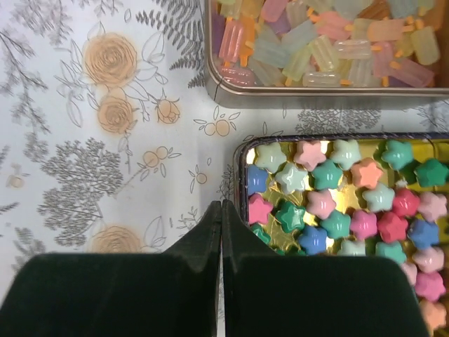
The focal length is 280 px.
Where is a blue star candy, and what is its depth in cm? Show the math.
Position in the image: (312, 239)
Edge pixels: (297, 239), (325, 241)
Size in the image = √((325 - 297)² + (241 - 239)²) = 28 px
Real size ≈ 2.1 cm
Distance from the camera = focal length · real size / size in the image = 280 · 2.1 / 28 = 21.0 cm
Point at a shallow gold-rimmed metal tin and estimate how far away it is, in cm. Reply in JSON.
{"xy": [229, 95], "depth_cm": 17.3}
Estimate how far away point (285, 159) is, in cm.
20.6
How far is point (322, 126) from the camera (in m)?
0.223
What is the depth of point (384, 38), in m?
0.213
